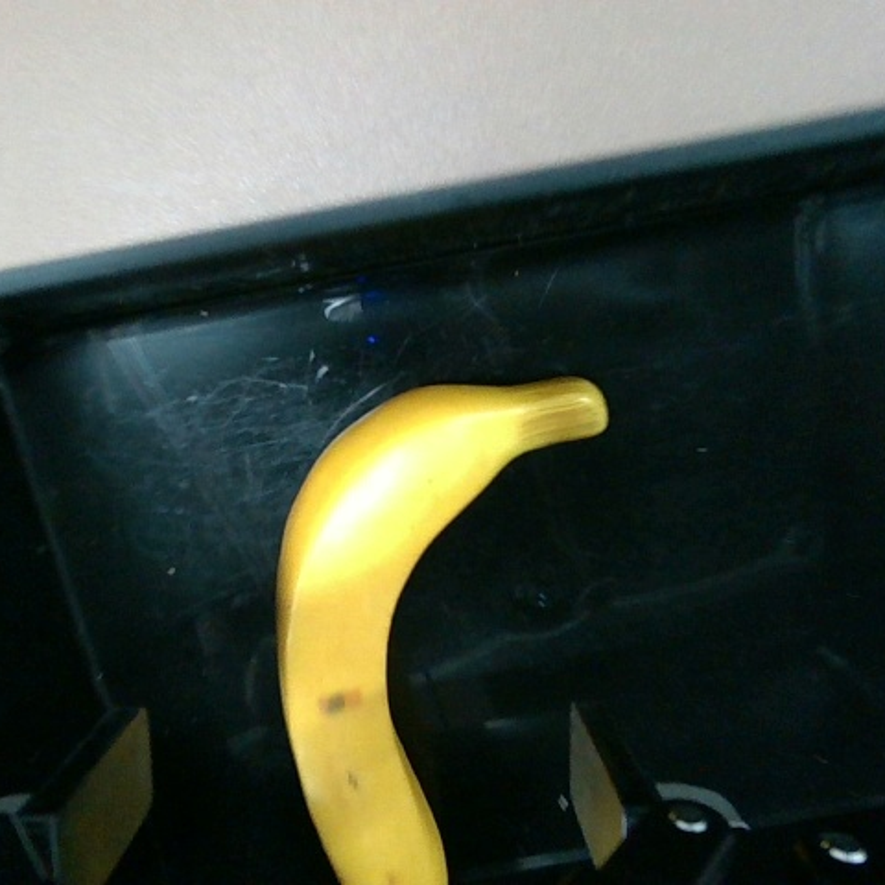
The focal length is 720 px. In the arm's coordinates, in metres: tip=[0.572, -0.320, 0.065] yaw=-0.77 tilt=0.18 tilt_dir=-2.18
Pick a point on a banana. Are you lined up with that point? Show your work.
Banana: at (358, 611)
Spot straight below the gripper: (368, 647)
Error right in the image ≈ -0.001 m
Error up in the image ≈ 0.011 m
Image right, in the arm's axes = (cos(yaw), sin(yaw)) = (cos(-0.77), sin(-0.77)) = (0.718, -0.696)
Image up, in the arm's axes = (-sin(yaw), cos(yaw)) = (0.696, 0.718)
Move = error right * image right + error up * image up = -0.001 * (0.718, -0.696) + 0.011 * (0.696, 0.718) = (0.007, 0.009) m
Target = tip + move = (0.572, -0.320) + (0.007, 0.009) = (0.579, -0.311) m
Length of the move = sqrt(0.007^2 + 0.009^2) = 0.011 m
Lined up (within 0.02 m)? 0.011 < 0.02, so yes
